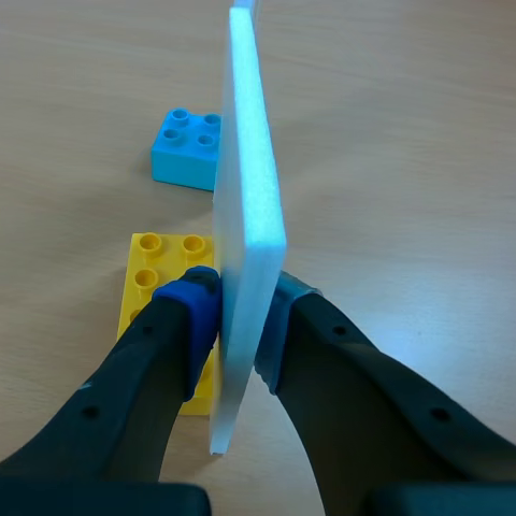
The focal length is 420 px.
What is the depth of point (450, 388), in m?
0.153
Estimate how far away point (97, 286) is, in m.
0.167
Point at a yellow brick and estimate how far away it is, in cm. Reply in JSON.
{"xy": [147, 262], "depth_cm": 15.2}
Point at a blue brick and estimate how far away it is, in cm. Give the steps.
Location: (186, 146)
Opposite edges: (179, 184), (192, 114)
Size in the image = sqrt((192 - 179)^2 + (184 - 114)^2) = 71 px
Actual size: about 3.4 cm
Distance from the camera = focal length * actual size / size in the image = 420 * 3.4 / 71 = 20.1 cm
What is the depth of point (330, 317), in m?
0.093
